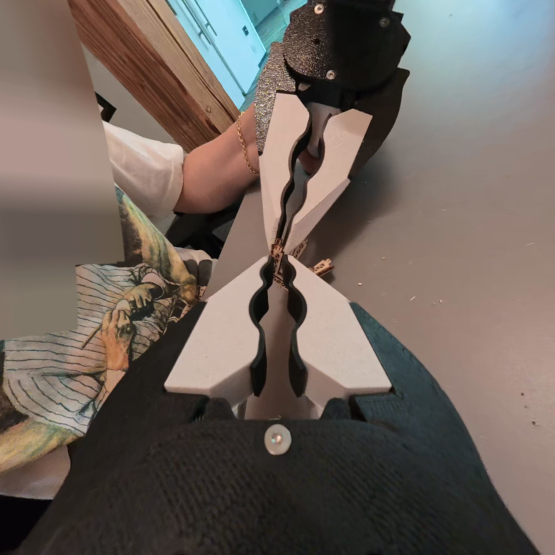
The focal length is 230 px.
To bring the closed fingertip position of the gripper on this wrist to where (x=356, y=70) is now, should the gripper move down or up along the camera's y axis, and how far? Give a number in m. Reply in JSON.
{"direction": "up", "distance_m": 0.109}

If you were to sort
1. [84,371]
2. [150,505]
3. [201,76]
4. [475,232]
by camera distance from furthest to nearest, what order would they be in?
[201,76]
[84,371]
[475,232]
[150,505]

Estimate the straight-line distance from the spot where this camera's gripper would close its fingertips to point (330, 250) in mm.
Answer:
61

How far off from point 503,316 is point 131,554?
0.507 feet

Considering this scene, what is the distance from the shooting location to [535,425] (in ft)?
0.299

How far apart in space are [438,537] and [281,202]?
144 millimetres

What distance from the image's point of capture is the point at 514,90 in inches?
6.79

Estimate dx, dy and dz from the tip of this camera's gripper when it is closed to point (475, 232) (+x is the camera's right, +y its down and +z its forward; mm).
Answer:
(118, -12, -14)

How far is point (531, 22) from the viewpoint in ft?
0.642

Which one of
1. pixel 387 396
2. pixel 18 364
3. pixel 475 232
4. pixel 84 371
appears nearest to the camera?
pixel 387 396

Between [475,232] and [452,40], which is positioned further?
[452,40]

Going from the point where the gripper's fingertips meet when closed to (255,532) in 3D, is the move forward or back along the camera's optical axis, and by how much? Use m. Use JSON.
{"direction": "back", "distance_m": 0.114}

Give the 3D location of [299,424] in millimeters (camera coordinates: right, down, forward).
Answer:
(5, 33, 53)

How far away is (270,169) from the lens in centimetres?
14.8

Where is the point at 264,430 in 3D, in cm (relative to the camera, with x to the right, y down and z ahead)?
(-0.3, 3.4, 5.1)

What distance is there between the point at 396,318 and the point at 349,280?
4.2 cm

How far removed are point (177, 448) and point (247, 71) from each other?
16.704ft

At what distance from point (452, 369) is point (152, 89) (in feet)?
2.968

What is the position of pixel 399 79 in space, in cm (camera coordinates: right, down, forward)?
(7.4, -12.0, 14.1)

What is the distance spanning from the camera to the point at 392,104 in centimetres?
14.1

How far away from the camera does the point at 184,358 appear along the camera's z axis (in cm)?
7.1

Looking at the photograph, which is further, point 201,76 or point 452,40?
point 201,76

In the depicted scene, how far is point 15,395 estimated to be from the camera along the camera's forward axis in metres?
0.201

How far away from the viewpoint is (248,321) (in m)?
0.085

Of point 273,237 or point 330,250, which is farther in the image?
point 330,250

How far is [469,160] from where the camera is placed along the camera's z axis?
0.539 feet

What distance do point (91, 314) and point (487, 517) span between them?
330 mm
